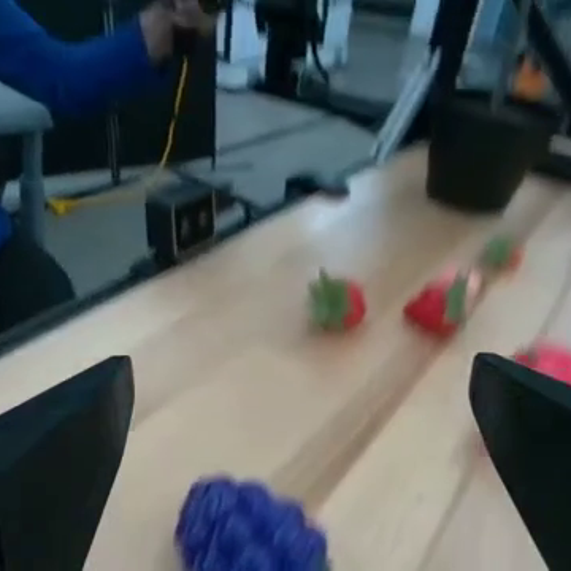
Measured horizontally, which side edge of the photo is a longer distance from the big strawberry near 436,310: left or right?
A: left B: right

A: left

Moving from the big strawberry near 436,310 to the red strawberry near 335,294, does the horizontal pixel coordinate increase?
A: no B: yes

A: no

